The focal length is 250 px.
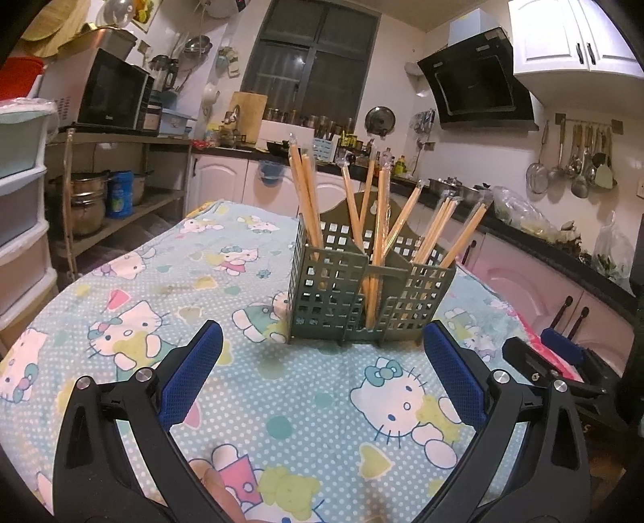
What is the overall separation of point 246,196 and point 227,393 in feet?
5.345

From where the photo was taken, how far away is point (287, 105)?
2040 millimetres

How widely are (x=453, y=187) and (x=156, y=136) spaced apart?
138.6cm

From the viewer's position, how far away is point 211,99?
1579 millimetres

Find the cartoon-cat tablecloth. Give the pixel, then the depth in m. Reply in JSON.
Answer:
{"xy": [169, 306], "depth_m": 0.243}

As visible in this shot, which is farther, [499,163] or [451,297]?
[499,163]

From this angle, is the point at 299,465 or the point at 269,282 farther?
the point at 269,282

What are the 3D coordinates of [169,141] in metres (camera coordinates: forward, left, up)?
(1.081, 0.844, 0.642)

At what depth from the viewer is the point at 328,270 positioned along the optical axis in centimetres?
23.1

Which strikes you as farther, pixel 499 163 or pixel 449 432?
pixel 499 163

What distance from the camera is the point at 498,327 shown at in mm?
355

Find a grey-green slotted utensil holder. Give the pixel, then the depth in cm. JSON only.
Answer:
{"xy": [368, 300], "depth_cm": 26.7}

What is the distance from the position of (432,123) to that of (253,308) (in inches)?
86.62

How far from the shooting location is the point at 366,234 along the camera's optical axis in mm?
302

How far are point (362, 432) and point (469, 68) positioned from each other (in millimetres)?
1735

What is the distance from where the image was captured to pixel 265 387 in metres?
0.187

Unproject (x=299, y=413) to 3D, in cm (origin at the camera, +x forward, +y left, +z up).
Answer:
(16.9, 1.8, -12.5)

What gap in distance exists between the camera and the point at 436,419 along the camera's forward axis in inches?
6.96

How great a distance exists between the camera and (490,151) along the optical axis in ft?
3.863
